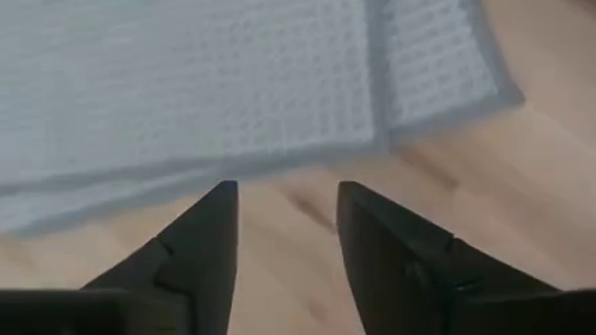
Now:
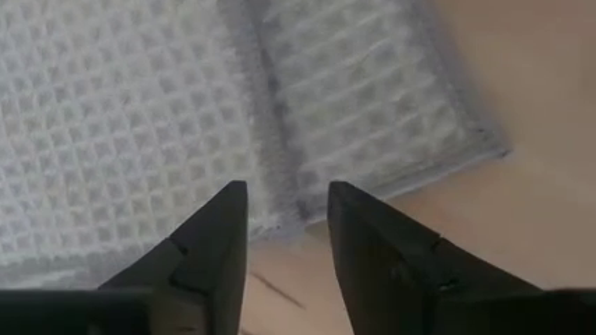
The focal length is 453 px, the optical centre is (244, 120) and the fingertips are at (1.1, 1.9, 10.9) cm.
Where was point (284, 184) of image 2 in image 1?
[380, 114]
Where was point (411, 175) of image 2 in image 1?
[462, 113]
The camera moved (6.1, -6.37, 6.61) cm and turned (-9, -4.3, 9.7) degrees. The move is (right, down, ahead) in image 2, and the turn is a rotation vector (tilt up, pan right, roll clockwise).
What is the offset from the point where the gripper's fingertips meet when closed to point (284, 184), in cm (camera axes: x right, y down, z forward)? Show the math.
In image 1: (380, 114)
Lens distortion: small
With the camera's turn undone = (380, 114) rotated by (9, 4.3, -9.7) degrees = (412, 14)
Disparity in y = 14 − 184 = -170 px
Pixels from centre = 14 − 120 = -106 px
Depth = (focal length × move down − pixels from centre × move ahead) / disparity = (453 × (-6.37) − (-106) × 6.61) / (-170) = (-2885.61 − (-700.66)) / (-170) = -2184.95 / (-170) = 12.9 cm
Right of the camera = (x − centre x) × depth / focal length = (284 − 244) × 12.9 / 453 = 1.1 cm
Down from the camera = (y − centre y) × depth / focal length = (184 − 120) × 12.9 / 453 = 1.8 cm
From the fingertips = (right, down, depth) − fingertips = (1.1, 1.8, 12.9) − (1.1, 1.9, 10.9) = (0.0, -0.1, 2.0) cm
Between the fingers? no
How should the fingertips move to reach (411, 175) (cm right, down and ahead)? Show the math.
In image 1: (462, 113)
Lens distortion: small
With the camera's turn undone = (462, 113) rotated by (9, 4.3, -9.7) degrees = (500, -3)
Disparity in y = -3 − 175 = -178 px
Pixels from centre = -3 − 120 = -123 px
Depth = (focal length × move down − pixels from centre × move ahead) / disparity = (453 × (-6.37) − (-123) × 6.61) / (-178) = (-2885.61 − (-813.03)) / (-178) = -2072.58 / (-178) = 11.6 cm
Right of the camera = (x − centre x) × depth / focal length = (411 − 244) × 11.6 / 453 = 4.3 cm
Down from the camera = (y − centre y) × depth / focal length = (175 − 120) × 11.6 / 453 = 1.4 cm
From the fingertips = (right, down, depth) − fingertips = (4.3, 1.4, 11.6) − (1.1, 1.9, 10.9) = (3.2, -0.5, 0.7) cm
Between the fingers? maybe
